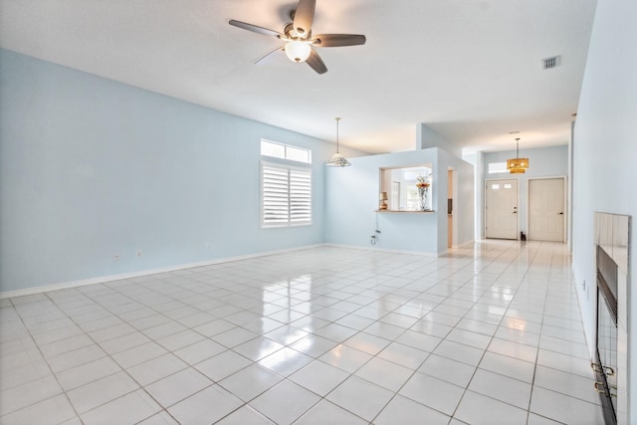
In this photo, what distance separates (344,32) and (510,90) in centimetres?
326

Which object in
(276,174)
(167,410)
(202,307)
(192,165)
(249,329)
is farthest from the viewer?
(276,174)

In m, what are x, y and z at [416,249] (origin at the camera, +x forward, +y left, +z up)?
(7.09, -2.29, -0.86)

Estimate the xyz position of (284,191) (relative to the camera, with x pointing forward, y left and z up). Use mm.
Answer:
(7445, 842, 512)

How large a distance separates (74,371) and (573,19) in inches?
213

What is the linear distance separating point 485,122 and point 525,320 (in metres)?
5.26

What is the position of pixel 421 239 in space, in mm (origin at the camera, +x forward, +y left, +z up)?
(7027, -2383, -622)

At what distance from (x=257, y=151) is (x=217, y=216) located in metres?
1.74

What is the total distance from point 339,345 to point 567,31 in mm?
4092

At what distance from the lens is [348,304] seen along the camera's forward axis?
3.52m

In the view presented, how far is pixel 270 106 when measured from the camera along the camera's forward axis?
19.1 ft

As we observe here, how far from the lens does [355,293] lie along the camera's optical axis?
397cm

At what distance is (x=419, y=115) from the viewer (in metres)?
6.40

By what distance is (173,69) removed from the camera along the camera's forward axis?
4.28m

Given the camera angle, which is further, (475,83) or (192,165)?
(192,165)

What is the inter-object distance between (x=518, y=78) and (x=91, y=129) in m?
6.35

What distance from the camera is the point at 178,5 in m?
2.94

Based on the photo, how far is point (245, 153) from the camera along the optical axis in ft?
21.5

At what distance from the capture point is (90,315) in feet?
10.5

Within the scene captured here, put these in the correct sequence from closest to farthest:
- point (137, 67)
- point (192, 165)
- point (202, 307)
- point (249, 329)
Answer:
point (249, 329), point (202, 307), point (137, 67), point (192, 165)

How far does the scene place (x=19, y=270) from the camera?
3861 millimetres

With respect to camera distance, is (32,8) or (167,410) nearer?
(167,410)

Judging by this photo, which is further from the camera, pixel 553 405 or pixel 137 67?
pixel 137 67
